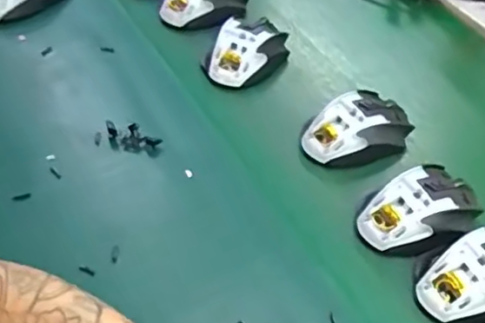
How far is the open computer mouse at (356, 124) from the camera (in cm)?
58.7
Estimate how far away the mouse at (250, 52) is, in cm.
65.3
